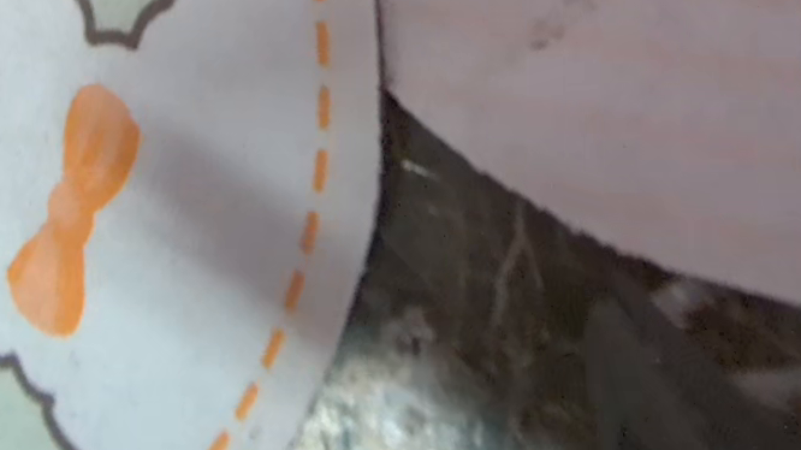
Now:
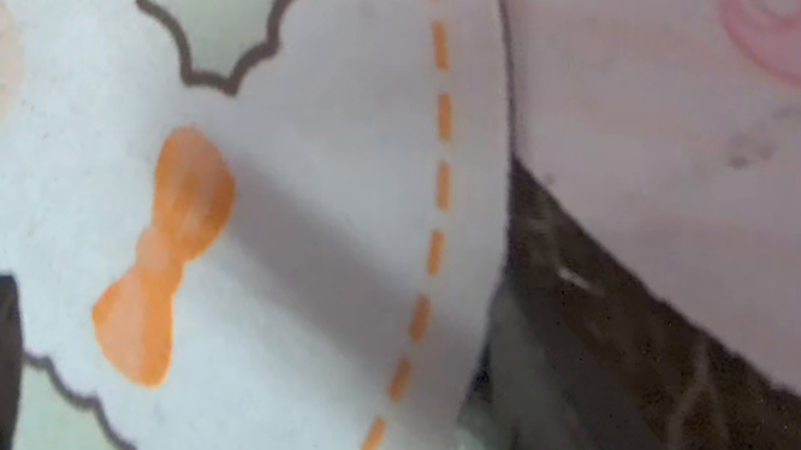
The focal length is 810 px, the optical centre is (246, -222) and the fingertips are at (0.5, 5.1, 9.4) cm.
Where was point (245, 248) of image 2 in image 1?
[149, 190]
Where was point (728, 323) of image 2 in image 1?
[535, 183]
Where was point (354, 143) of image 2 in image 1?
[244, 79]
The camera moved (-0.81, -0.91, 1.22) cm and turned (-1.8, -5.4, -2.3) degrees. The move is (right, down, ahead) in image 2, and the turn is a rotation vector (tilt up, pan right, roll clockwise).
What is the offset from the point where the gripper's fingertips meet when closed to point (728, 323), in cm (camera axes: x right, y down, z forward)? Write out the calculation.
In image 1: (535, 183)
Lens distortion: small
With the camera's turn undone = (535, 183) rotated by (1.8, 5.4, 2.3) degrees = (602, 179)
Parallax in y = 179 - 323 = -144 px
Pixels from centre = 179 - (-222) = 401 px
Depth = (focal length × move down - pixels from centre × move ahead) / parallax = (810 × (-0.91) - 401 × 1.22) / (-144) = (-737.1 - 489.22) / (-144) = -1226.32 / (-144) = 8.5 cm
Right of the camera ≈ 5.1 cm
Down from the camera ≈ 5.4 cm
Offset = (right, down, depth) - fingertips = (5.1, 5.4, 8.5) - (0.5, 5.1, 9.4) = (4.6, 0.3, -0.9) cm
Between the fingers? maybe
